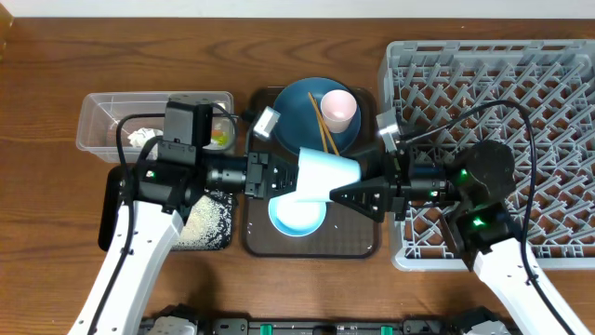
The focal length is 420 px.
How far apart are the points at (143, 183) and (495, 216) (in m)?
0.45
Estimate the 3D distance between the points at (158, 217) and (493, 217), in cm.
41.9
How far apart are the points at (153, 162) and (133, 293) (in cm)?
16.0
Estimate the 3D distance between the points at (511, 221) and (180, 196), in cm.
41.6
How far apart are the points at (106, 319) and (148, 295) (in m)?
0.06
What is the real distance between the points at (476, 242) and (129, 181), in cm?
43.0
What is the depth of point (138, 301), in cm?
44.1
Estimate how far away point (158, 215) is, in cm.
47.4
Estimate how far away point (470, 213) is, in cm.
57.2
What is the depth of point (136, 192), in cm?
48.8
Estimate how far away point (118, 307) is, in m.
0.42
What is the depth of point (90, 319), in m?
0.41
